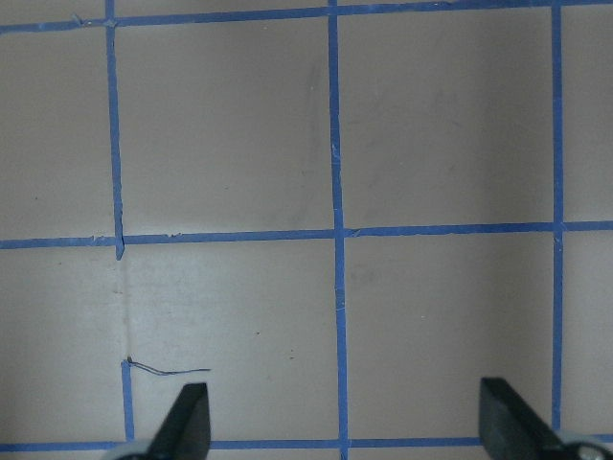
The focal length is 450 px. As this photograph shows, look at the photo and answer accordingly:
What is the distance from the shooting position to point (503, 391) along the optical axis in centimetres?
13.2

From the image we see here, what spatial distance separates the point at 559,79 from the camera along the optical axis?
1.561 ft

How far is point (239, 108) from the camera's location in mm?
489

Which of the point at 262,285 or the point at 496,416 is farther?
the point at 262,285

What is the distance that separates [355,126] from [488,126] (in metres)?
0.142

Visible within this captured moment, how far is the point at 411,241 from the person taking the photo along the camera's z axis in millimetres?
492

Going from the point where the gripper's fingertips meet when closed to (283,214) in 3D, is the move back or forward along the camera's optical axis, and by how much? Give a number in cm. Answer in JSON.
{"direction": "forward", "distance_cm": 33.5}

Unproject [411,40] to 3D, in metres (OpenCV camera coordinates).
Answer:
(0.111, -0.204, 0.479)

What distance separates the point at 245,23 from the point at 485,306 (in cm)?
40.6

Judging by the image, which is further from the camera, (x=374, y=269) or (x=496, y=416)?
(x=374, y=269)

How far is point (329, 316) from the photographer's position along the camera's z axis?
50.1 cm

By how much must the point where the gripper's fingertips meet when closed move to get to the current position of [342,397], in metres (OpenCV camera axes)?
(0.027, 0.132, 0.346)

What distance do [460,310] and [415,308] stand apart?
0.050 meters

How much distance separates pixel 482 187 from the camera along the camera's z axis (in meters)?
0.486

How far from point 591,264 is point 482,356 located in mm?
157

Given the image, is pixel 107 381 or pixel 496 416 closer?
pixel 496 416

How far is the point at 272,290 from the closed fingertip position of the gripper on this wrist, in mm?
345

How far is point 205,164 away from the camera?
0.494 metres

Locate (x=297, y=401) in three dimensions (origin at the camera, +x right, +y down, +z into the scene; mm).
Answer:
(-13, 195, 508)

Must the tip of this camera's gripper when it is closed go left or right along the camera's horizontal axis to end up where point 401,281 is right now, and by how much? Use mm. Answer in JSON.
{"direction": "right", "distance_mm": 92}

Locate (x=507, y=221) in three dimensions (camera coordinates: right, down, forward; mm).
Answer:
(217, -9, 487)

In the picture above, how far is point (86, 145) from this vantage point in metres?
0.497

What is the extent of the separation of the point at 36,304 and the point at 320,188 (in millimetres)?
352

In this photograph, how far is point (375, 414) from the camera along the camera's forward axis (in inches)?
19.91

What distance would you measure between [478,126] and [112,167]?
1.329ft
